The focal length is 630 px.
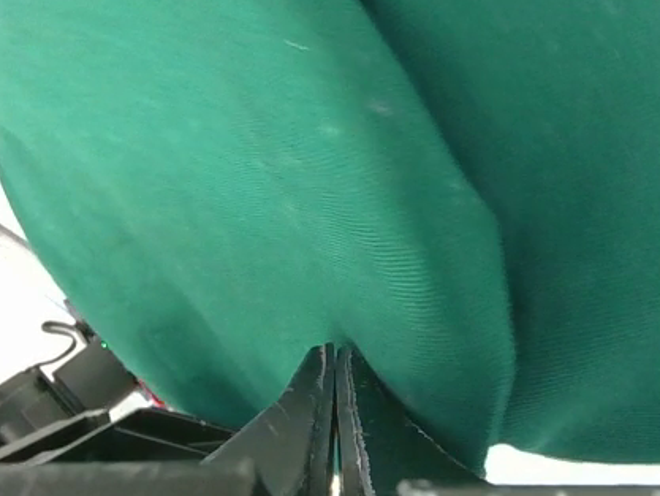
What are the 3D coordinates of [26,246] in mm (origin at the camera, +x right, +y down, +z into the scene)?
(-331, -1, 681)

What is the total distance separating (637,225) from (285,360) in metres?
0.101

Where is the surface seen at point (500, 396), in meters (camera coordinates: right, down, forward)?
(0.031, 0.027, 0.109)

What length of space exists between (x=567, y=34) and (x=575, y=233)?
0.111 feet

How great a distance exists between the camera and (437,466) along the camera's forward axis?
0.078 m

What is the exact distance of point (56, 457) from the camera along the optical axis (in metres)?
0.203

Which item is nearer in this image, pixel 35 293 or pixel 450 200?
pixel 450 200

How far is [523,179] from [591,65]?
22mm

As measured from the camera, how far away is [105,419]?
9.87 inches

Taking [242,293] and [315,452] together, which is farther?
[242,293]

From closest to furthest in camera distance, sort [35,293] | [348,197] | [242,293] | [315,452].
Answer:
[315,452]
[348,197]
[242,293]
[35,293]

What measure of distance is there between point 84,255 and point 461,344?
7.50 inches

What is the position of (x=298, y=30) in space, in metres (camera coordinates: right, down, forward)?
(-0.005, -0.035, 0.103)

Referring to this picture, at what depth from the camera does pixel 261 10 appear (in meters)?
0.104

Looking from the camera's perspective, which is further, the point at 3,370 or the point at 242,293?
the point at 3,370

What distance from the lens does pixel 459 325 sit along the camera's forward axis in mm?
105

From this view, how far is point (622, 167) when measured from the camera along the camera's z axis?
10.6cm

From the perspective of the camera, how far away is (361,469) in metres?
0.077

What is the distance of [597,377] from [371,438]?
50 mm

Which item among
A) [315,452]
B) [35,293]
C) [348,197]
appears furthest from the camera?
[35,293]

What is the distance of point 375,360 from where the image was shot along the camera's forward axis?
119 mm

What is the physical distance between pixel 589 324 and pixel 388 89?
0.056 meters

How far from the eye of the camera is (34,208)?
0.262 meters
